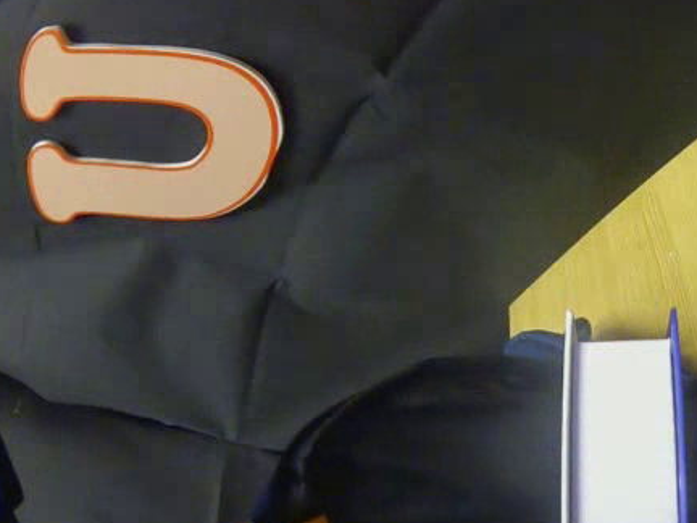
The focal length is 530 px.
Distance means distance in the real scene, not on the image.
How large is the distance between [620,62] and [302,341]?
0.469 meters

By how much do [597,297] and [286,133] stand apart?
14.77 inches

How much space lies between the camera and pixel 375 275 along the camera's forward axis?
573 millimetres

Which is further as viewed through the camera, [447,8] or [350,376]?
[350,376]

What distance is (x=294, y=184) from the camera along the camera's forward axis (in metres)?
0.518

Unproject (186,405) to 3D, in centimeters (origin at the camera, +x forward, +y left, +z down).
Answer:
(65.6, 23.6, 19.3)

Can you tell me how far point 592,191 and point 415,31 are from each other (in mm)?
284

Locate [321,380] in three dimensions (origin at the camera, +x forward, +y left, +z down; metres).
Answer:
(0.638, 0.038, 0.161)

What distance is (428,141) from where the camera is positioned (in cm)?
47.6

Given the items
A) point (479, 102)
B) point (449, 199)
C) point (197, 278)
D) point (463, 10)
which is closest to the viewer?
point (463, 10)

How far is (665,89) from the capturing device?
386mm

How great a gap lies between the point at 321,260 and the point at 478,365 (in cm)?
35.4

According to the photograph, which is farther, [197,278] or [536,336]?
[197,278]

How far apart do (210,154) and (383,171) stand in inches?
6.94

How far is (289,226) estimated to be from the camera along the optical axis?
1.815 feet

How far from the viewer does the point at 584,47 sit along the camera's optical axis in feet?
1.203

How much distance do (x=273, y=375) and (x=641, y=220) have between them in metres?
0.477

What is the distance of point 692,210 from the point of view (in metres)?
0.403

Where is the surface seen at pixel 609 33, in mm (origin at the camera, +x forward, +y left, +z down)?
(350, -178, -223)

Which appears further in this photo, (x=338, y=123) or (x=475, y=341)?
(x=475, y=341)

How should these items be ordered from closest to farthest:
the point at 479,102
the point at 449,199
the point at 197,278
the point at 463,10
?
1. the point at 463,10
2. the point at 479,102
3. the point at 449,199
4. the point at 197,278

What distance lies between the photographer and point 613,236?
510mm

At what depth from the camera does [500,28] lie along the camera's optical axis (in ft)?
1.191
